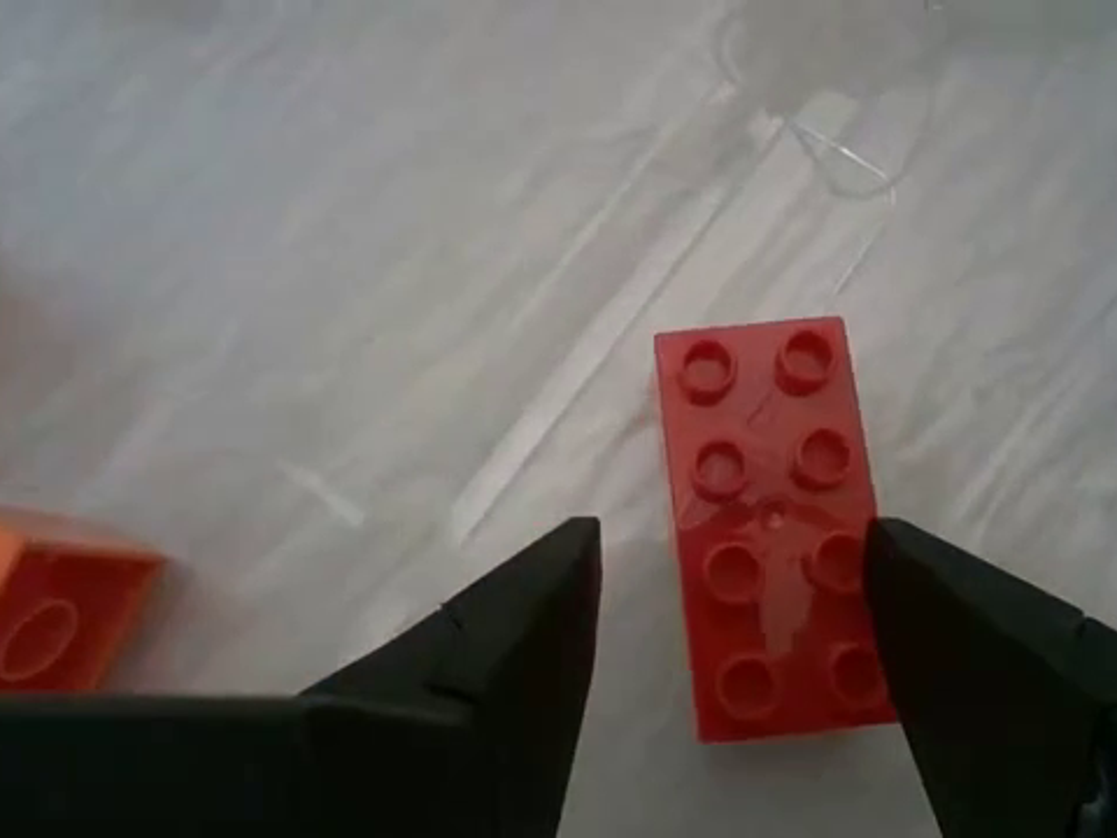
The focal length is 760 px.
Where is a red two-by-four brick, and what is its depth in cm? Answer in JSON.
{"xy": [776, 524], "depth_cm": 11.3}
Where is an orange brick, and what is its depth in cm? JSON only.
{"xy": [19, 592], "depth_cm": 11.0}
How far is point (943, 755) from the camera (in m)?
0.082
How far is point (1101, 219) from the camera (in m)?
0.151
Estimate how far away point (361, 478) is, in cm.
14.0
